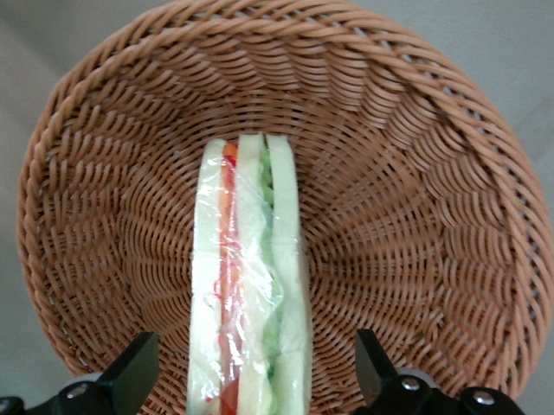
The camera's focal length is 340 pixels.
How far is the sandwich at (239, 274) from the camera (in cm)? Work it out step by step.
Actual size ~ 5.2 cm
Endpoints: (192, 274), (306, 274)
Size in pixels = 306 - 192 = 114 px
Depth = focal length * actual size / size in pixels = 340 * 5.2 / 114 = 15.5 cm
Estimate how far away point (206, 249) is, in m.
0.152
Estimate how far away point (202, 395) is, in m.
0.129
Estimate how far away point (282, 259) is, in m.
0.150
